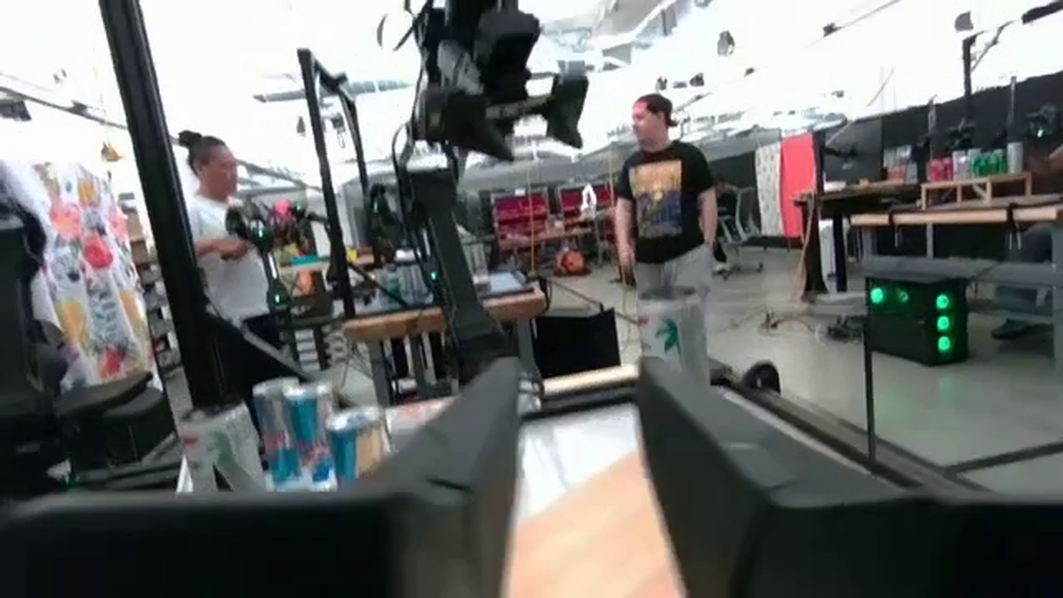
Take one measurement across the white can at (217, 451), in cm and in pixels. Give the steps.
Actual size ≈ 6.7 cm
Edges: (185, 456), (258, 445)
Apparent size = √((258 − 185)² + (456 − 445)²) = 74 px
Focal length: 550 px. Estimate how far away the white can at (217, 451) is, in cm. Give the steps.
Depth = focal length × actual size ÷ apparent size = 550 × 6.7 ÷ 74 = 49.8 cm
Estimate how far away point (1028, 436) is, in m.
2.084
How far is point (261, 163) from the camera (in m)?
4.313
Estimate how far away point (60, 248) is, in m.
3.189
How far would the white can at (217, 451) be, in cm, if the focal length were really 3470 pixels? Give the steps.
Depth = focal length × actual size ÷ apparent size = 3470 × 6.7 ÷ 74 = 314.2 cm
